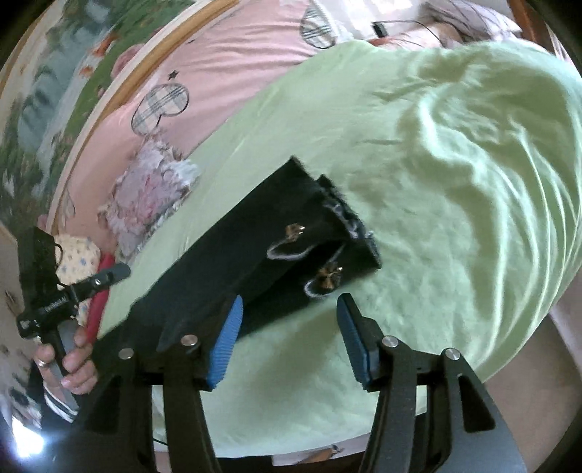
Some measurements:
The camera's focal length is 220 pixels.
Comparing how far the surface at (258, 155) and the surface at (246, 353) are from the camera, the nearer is the surface at (246, 353).
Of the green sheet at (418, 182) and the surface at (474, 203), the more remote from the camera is the green sheet at (418, 182).
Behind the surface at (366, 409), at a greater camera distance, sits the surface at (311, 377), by 2.6 cm.
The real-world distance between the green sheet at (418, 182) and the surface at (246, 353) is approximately 17.1 cm.
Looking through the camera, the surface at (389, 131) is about 17.4 cm away.
